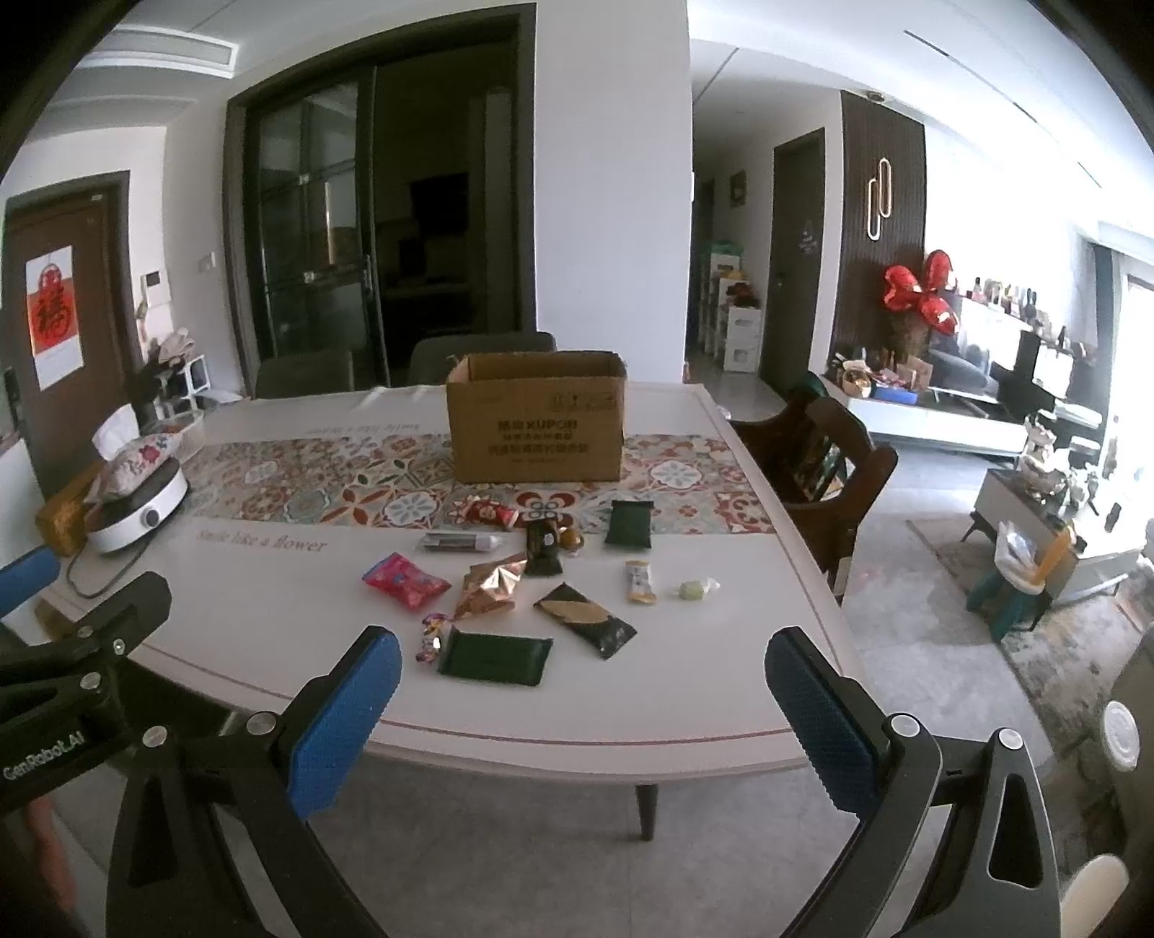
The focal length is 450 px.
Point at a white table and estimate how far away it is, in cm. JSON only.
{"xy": [649, 714], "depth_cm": 31.4}
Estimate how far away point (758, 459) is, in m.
0.916
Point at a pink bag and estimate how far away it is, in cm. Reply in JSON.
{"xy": [406, 581], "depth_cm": 41.4}
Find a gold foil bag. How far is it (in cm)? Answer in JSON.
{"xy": [490, 585], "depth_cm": 39.9}
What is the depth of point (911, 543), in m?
1.608
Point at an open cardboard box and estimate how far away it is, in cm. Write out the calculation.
Pixel: (534, 417)
Endpoints: (448, 418), (623, 416)
Apparent size = √((623 - 448)² + (418 - 416)²) = 175 px
Actual size ≈ 22.7 cm
Depth = focal length × actual size / apparent size = 450 × 22.7 / 175 = 58.4 cm
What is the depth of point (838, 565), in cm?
63.5
